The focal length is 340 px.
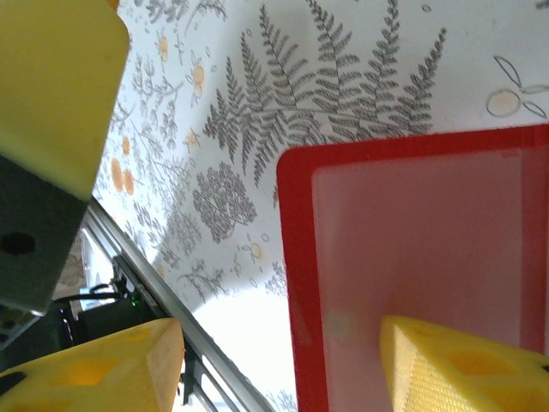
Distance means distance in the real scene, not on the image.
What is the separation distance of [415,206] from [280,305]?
125 millimetres

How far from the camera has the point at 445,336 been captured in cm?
7.5

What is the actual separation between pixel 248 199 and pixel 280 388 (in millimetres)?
119

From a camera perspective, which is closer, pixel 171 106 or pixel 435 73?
pixel 435 73

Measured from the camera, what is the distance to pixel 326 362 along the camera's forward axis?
96 millimetres

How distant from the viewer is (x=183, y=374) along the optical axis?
1.018 feet

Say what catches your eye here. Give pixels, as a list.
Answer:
- pale clear pocket (412, 257)

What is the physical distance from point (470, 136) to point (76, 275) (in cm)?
69.7

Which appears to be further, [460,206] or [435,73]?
[435,73]

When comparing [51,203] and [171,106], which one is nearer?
[51,203]

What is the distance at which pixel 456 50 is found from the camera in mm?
105

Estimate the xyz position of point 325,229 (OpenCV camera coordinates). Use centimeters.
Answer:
(1.3, 0.6, 8.9)

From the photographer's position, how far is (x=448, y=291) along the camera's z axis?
9.5 cm

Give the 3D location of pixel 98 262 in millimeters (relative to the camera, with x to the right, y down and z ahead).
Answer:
(-283, 89, 526)

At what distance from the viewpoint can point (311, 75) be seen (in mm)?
151

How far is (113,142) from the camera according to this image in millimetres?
382

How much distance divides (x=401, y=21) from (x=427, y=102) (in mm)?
30

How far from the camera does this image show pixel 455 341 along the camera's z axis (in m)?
0.073
